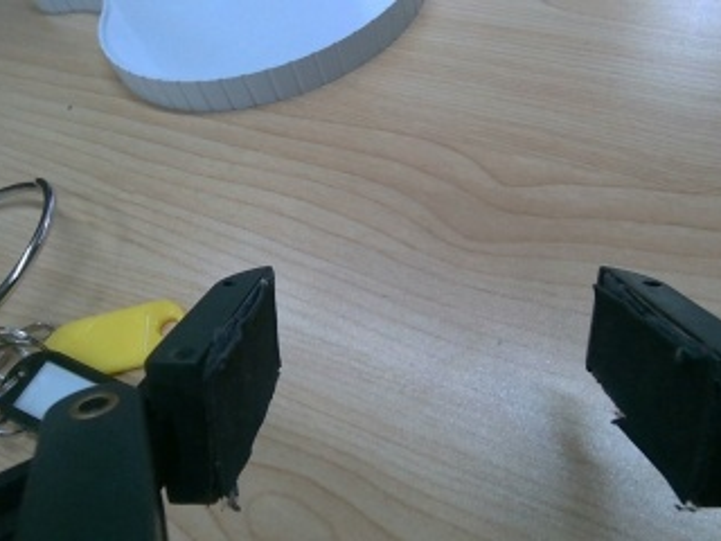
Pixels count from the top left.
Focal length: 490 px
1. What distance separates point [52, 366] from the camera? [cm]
15.3 centimetres from the camera.
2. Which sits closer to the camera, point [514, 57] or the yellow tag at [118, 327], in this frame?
The yellow tag at [118, 327] sits closer.
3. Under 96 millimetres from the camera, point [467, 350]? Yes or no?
No
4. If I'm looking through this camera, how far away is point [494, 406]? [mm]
The camera is 126 millimetres from point [494, 406].
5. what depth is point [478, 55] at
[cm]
Its depth is about 20.3 centimetres.
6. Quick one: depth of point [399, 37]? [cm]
22.1 centimetres or so.
